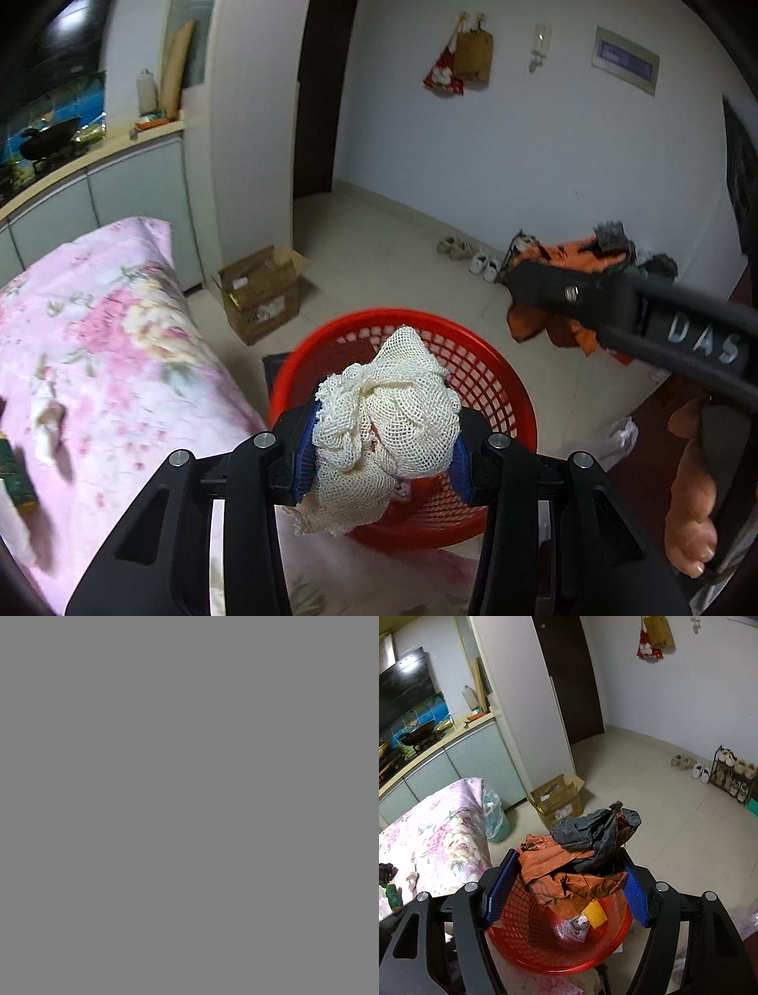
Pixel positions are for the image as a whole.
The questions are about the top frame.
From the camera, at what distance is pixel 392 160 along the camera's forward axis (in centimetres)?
184.6

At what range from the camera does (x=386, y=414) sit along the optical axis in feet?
0.297

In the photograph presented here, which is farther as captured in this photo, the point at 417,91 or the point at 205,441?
the point at 417,91

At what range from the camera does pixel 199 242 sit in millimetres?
1002

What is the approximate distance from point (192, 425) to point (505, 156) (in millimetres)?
1779

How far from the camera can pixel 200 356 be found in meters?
0.194

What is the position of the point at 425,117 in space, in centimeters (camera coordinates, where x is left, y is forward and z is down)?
(-29.4, 152.3, -124.7)

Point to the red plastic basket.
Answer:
(502, 375)

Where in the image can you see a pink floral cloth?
[94,332]

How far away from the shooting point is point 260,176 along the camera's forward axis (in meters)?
0.838

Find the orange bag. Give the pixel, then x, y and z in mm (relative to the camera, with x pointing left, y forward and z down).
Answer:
(563, 257), at (-86, 114, -27)

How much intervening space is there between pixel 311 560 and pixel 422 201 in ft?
6.632

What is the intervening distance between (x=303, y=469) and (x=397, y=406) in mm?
36

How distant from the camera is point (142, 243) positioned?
27.9 cm

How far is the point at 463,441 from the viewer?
7.8cm

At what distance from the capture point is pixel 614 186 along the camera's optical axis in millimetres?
1051

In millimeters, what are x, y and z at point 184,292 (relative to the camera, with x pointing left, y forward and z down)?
(903, 1141, -104)

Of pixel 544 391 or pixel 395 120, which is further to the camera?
pixel 395 120

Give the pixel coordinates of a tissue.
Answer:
[47, 423]

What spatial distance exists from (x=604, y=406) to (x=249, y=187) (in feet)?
5.630

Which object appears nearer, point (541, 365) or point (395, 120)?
point (541, 365)
